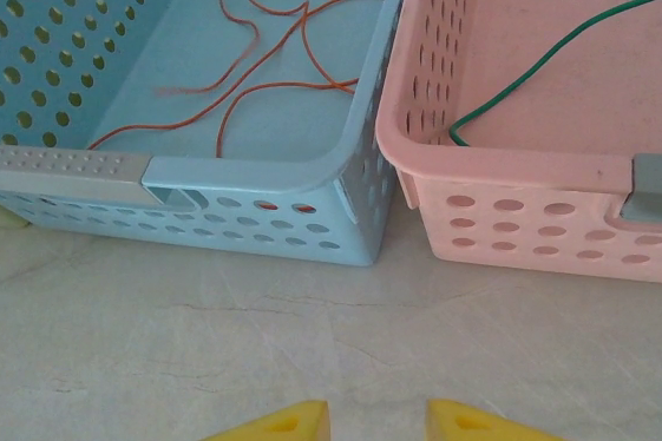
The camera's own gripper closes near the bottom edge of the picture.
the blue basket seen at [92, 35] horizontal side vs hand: Left
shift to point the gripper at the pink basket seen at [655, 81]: 13.1 cm right, 4.8 cm up
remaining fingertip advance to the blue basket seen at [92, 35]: 23.2 cm
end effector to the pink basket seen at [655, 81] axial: 15.9 cm
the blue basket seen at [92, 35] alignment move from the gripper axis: 16.7 cm left, 6.6 cm up
